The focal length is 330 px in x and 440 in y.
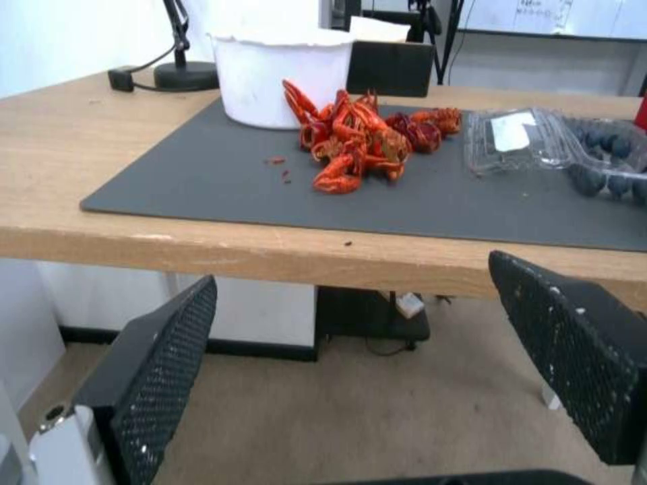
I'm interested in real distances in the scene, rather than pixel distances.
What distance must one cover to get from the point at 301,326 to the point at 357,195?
2.939ft

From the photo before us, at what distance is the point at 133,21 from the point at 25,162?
0.581 metres

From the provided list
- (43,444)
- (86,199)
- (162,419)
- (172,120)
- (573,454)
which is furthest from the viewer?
(573,454)

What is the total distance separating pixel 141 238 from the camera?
25.1 centimetres

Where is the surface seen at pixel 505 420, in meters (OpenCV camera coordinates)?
(0.599, 0.433, 1.070)

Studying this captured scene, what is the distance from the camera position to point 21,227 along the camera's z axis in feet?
0.845

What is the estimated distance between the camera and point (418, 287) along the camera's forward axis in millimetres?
245

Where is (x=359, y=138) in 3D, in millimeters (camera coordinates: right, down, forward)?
(39, -85, 347)

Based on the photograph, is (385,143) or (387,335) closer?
(385,143)

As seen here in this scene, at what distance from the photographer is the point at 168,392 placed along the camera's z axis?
0.087 metres

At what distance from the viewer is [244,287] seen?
112.5 centimetres

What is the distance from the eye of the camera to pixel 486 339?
1.334 metres

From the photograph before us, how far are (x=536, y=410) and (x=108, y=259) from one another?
1.301 meters

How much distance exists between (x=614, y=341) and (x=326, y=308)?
4.110ft

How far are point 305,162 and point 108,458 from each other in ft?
1.059

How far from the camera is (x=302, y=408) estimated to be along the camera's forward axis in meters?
1.077

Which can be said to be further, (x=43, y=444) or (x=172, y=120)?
(x=172, y=120)

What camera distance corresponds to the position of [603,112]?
65.4cm

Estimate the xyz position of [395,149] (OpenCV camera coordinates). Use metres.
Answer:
(0.073, -0.072, 0.330)

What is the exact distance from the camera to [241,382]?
1145mm

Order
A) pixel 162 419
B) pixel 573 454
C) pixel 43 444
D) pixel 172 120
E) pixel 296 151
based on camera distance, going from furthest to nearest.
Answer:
pixel 573 454
pixel 172 120
pixel 296 151
pixel 162 419
pixel 43 444

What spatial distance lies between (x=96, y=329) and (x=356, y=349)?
3.235 ft
